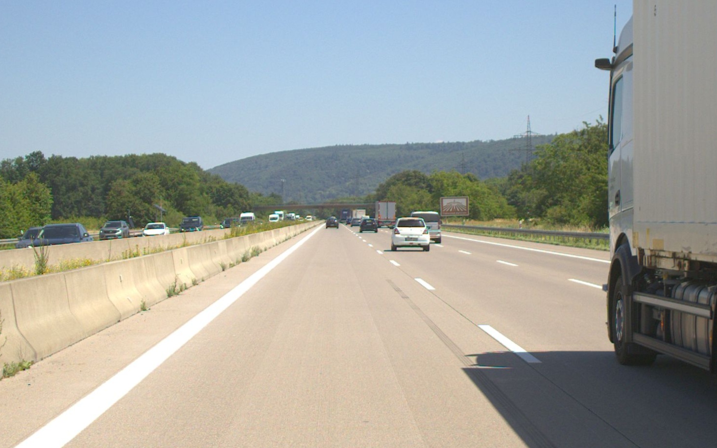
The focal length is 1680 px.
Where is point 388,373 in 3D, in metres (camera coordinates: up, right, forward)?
(-1.43, 0.29, 16.19)

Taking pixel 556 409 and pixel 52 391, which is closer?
pixel 556 409

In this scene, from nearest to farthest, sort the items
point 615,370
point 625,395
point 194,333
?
point 625,395
point 615,370
point 194,333

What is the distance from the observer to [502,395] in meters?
14.3

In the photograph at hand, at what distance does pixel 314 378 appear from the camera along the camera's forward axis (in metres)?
15.6

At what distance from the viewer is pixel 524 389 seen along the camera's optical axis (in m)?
14.8

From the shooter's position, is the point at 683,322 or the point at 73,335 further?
the point at 73,335

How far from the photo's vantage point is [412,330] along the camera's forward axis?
22239mm

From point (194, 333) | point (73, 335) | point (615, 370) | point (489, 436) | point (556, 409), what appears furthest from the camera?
point (194, 333)

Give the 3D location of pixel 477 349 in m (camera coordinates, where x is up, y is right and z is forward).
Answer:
(-1.43, 1.37, 19.26)

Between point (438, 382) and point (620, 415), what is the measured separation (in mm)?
2796

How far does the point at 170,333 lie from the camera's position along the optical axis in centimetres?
2125

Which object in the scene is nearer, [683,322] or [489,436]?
[489,436]

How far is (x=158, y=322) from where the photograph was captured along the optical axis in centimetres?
2350

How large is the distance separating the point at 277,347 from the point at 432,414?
670 cm

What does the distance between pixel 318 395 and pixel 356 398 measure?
13.5 inches

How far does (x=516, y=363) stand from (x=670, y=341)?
2557 millimetres

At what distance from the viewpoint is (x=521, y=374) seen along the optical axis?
16161mm

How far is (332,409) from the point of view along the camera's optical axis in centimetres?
1323

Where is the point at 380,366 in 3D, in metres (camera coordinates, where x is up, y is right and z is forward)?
(-1.43, 0.22, 16.95)

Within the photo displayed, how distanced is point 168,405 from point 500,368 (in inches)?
177

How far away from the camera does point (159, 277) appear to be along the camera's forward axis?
29.1 metres

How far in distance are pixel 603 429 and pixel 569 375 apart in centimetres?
400
